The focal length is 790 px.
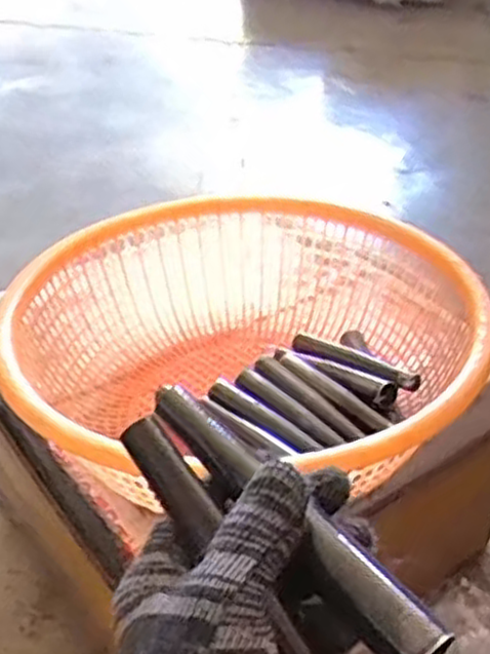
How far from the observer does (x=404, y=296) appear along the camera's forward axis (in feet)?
2.671

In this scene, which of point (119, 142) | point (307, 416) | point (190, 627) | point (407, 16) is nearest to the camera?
point (190, 627)

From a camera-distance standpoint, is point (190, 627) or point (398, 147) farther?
point (398, 147)

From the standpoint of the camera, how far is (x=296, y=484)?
276 mm

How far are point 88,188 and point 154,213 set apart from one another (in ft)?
3.343

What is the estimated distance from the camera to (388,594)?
26.3 cm

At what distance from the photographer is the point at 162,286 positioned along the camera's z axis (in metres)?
0.827

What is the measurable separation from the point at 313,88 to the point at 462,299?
5.449ft

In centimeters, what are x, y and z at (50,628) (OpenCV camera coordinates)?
(-22.0, 34.1, 88.2)

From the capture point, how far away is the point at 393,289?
819 millimetres

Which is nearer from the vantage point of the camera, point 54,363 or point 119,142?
point 54,363

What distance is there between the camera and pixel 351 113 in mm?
2169

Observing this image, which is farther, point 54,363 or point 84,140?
point 84,140

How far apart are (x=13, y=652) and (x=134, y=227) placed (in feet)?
1.590

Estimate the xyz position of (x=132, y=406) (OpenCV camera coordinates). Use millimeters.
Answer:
(-106, 75, 744)

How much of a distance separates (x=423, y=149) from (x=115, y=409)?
159.9 cm

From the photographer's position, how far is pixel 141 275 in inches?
31.97

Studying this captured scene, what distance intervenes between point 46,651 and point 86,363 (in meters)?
0.340

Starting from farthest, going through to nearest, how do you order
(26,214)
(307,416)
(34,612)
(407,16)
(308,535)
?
1. (407,16)
2. (26,214)
3. (34,612)
4. (307,416)
5. (308,535)

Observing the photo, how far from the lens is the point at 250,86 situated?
2.234m

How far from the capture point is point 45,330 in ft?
2.441

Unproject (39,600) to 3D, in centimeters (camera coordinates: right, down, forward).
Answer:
(-24.0, 31.9, 91.3)

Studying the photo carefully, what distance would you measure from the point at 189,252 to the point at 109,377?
0.159m
